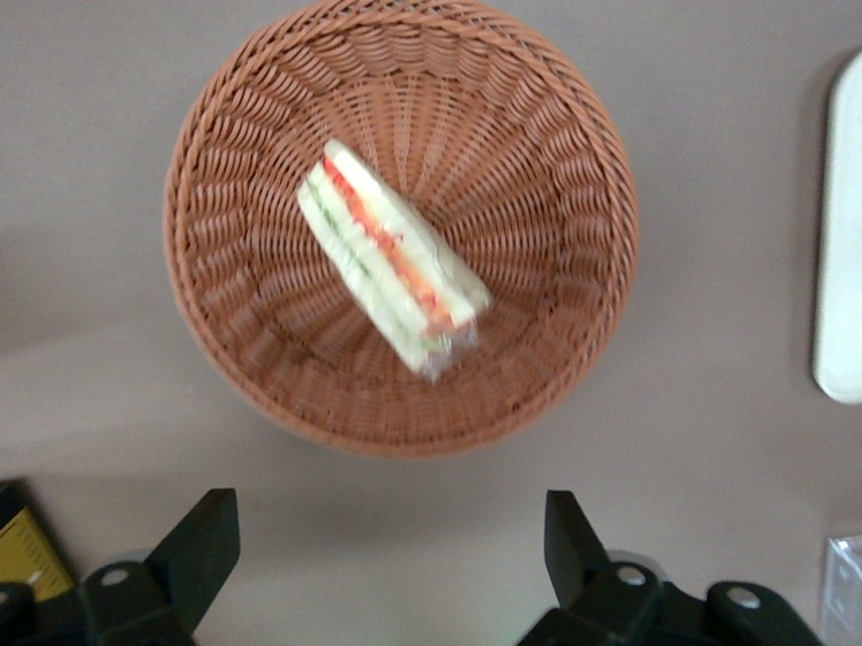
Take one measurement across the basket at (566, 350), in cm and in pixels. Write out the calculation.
Actual size ≈ 28.6 cm
Opposite edges: (164, 228), (636, 228)
Size in the image = 636 - 164 = 472 px
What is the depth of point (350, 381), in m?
0.400
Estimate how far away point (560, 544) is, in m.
0.127
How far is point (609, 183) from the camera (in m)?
0.304
